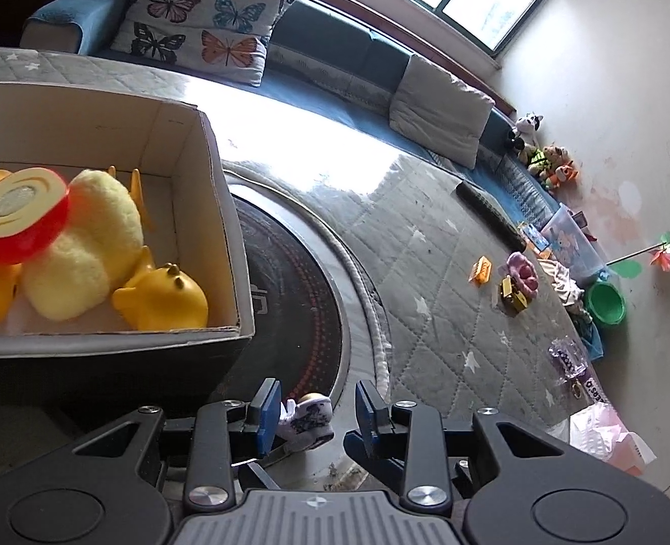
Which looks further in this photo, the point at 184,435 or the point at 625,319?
the point at 625,319

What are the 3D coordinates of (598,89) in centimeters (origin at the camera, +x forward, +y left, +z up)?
(176.3, -169.7, 120.8)

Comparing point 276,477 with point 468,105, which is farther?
point 468,105

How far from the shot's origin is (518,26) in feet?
7.546

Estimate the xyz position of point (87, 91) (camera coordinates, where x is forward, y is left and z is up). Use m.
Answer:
(0.193, 0.166, 0.127)

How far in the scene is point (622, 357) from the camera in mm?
1496

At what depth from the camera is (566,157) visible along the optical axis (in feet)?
6.483

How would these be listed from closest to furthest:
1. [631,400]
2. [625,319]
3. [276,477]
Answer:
[276,477]
[631,400]
[625,319]

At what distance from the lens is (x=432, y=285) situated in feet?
1.265

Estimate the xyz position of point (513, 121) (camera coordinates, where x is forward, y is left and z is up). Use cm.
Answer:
(236.1, -129.8, 111.0)

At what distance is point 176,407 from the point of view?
182 millimetres

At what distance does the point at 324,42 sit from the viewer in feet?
5.116

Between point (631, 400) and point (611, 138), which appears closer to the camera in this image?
point (631, 400)

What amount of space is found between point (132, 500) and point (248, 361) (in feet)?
0.579

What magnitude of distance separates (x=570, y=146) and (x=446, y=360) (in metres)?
2.344

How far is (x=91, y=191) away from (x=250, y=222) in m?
0.163

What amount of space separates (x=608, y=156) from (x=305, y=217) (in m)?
2.252

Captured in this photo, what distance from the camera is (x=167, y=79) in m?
0.394

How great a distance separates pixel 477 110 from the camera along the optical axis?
1.872m

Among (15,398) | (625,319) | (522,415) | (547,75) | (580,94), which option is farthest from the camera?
(547,75)

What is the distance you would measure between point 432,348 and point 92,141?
1.068ft

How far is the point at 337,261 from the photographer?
33.3cm

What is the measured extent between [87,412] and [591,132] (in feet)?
8.533
